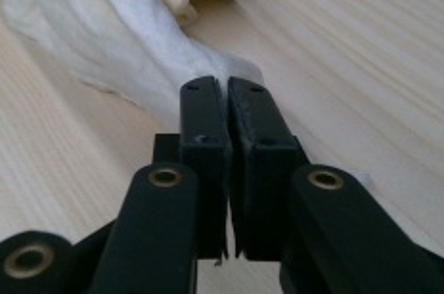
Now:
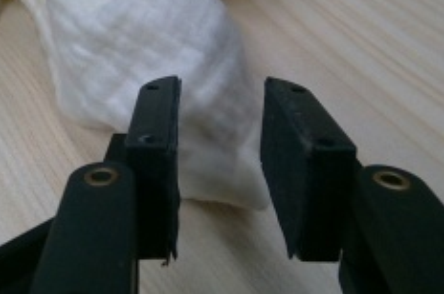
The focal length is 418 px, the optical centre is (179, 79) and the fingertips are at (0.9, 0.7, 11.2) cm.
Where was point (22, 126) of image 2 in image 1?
[24, 136]
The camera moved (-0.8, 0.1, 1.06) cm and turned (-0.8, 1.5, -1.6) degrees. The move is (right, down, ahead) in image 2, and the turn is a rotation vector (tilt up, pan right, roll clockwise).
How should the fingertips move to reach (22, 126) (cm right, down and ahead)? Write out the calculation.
Match in image 1: (24, 136)
Lens distortion: small, but there's too little parallax to triangulate reliably
Depth by eye ~ 14.8 cm
Right of the camera = (x - centre x) * depth / focal length = (22 - 179) * 14.8 / 418 = -5.6 cm
Down from the camera = (y - centre y) * depth / focal length = (126 - 79) * 14.8 / 418 = 1.7 cm
Offset = (right, down, depth) - fingertips = (-5.6, 1.7, 14.8) - (0.9, 0.7, 11.2) = (-6.5, 1.0, 3.6) cm
Between the fingers? no
